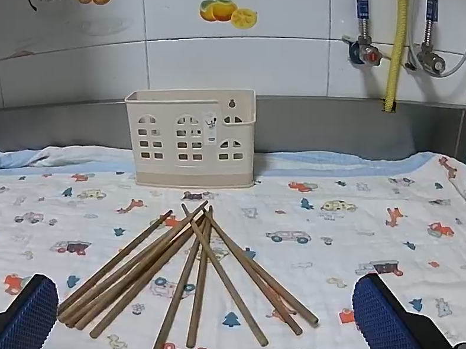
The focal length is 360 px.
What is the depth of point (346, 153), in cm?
66.1
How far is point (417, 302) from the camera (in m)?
0.320
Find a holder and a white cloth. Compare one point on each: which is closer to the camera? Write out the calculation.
Holder: at (191, 137), depth ≈ 54.2 cm
White cloth: at (350, 247), depth ≈ 42.0 cm
Depths: 42.0 < 54.2
Closer: white cloth
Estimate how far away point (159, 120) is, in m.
0.537
